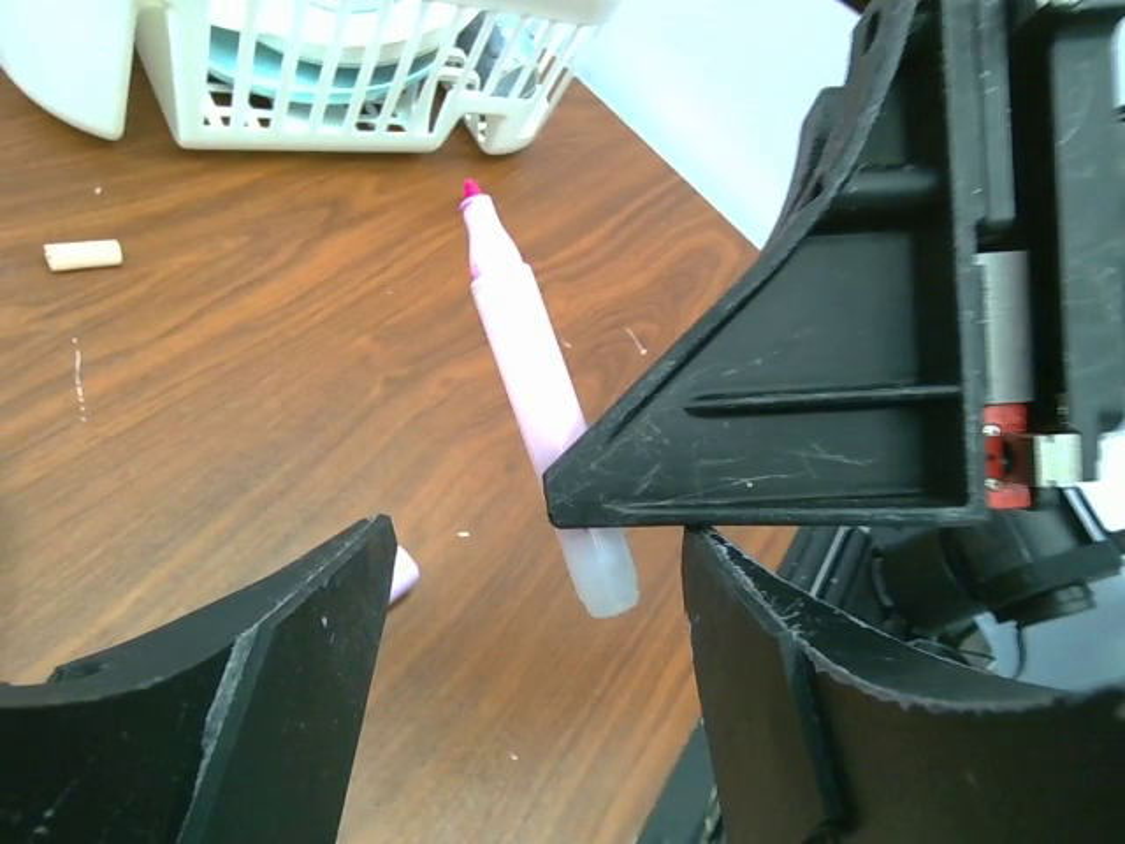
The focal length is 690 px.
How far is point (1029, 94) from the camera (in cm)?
11.8
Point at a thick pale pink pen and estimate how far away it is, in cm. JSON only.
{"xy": [505, 291], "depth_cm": 14.8}
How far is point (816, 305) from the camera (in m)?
0.131
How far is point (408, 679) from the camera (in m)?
0.311
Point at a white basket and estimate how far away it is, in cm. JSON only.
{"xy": [252, 74], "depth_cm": 37.0}
